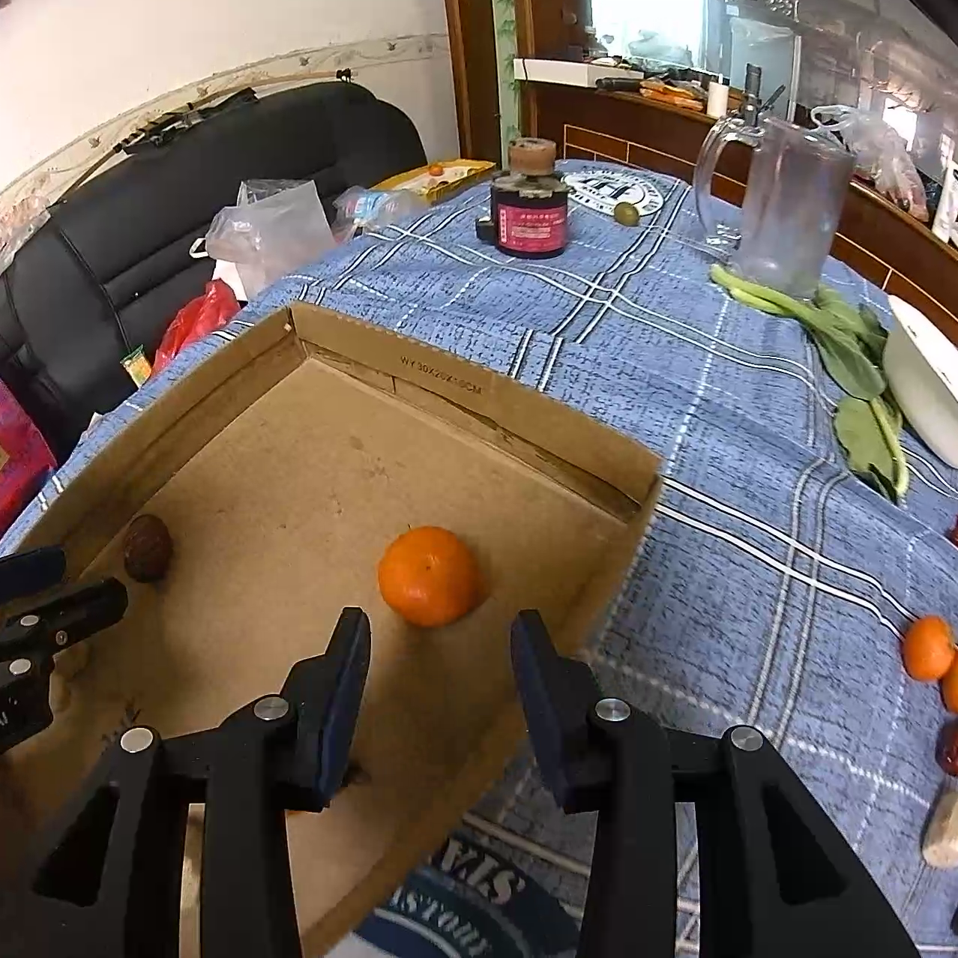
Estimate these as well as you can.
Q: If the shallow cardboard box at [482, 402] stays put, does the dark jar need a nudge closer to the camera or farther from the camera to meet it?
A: closer
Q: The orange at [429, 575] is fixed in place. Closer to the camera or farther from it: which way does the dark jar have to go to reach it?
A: closer
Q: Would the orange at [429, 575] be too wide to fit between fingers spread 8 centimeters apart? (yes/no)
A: no
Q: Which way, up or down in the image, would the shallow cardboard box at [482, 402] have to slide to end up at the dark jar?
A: up
